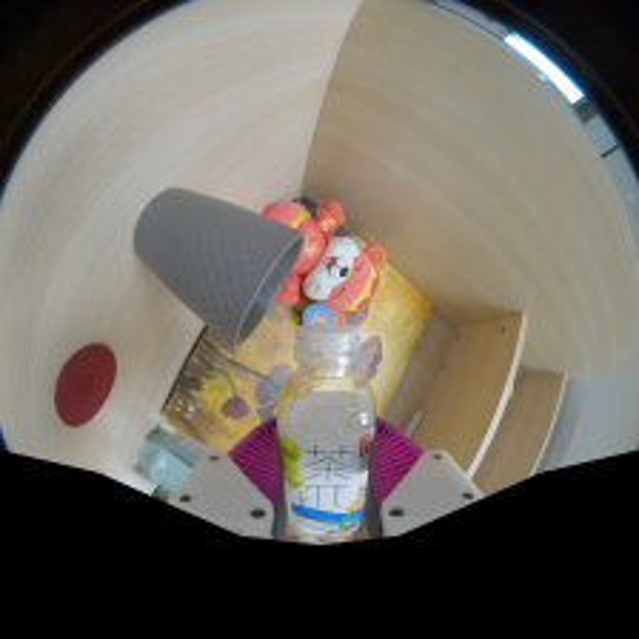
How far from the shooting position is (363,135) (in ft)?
0.875

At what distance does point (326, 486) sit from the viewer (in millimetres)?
107

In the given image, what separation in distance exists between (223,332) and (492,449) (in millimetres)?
809

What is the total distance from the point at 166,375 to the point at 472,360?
0.590 meters

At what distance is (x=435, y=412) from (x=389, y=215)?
429 millimetres

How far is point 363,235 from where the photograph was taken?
48.7 centimetres

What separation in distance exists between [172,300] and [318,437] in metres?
0.221

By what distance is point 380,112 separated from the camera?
21.8 centimetres

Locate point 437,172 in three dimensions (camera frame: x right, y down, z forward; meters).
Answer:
(0.155, -0.193, 0.261)

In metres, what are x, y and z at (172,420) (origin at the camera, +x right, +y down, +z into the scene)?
(-0.256, 0.177, 0.350)

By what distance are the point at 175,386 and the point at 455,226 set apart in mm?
521

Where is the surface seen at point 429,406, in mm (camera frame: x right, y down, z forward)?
(260, 210, 530)

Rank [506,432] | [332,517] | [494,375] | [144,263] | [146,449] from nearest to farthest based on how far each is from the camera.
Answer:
[332,517]
[144,263]
[146,449]
[494,375]
[506,432]

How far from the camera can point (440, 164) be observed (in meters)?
0.245

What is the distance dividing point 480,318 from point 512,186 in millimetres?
361

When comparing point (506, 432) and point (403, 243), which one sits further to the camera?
point (506, 432)

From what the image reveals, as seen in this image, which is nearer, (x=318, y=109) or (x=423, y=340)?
(x=318, y=109)

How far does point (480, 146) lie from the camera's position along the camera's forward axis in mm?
183

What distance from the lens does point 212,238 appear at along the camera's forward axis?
0.116 meters

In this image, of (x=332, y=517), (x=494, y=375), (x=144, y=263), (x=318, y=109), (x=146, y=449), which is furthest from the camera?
(x=494, y=375)

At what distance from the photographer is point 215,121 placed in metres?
0.122

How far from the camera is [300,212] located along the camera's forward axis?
0.342 m

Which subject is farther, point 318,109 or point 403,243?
point 403,243
